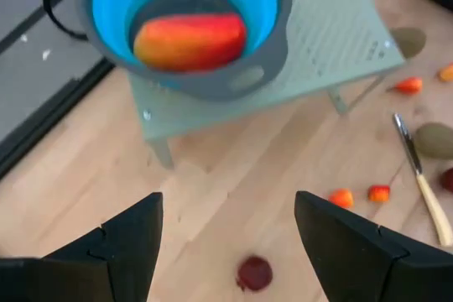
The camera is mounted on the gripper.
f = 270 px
How far forward along the tool axis does the dark red ball sit relative to the gripper's fingertips? Use a full sentence. To be level with the dark red ball, the gripper must still advance 7.7 inches.
Operator here: in the gripper camera, should I jog up or down to aim at the dark red ball? Use a full sentence. The gripper, to aim squarely at the dark red ball, must move in the image down.
From the jaws, how far left or right is the dark red ball? Use a full sentence. Compared with the fingertips, the dark red ball sits off to the side by 2.4 inches right.
